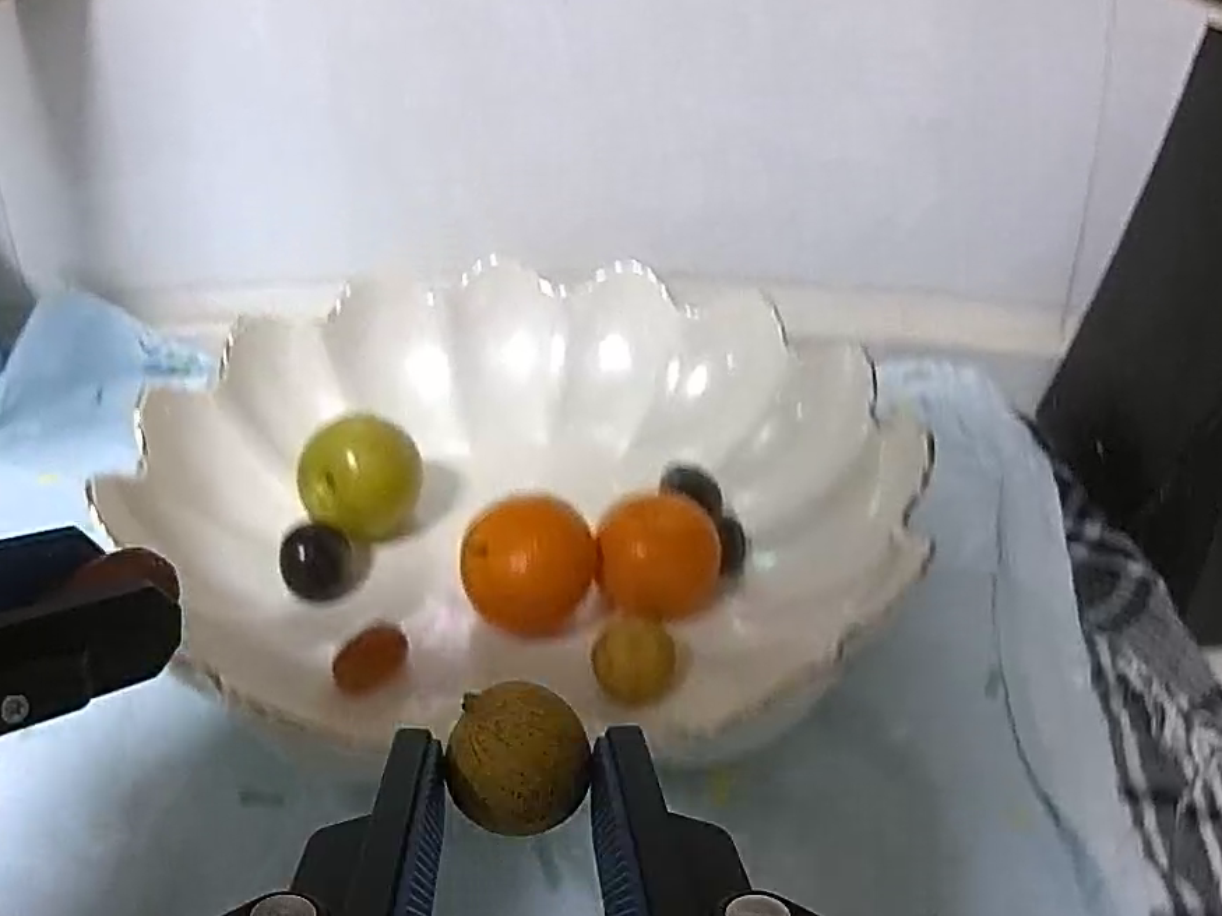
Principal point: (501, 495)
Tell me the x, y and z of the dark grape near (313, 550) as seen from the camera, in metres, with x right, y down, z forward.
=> [-0.072, 0.011, 0.297]
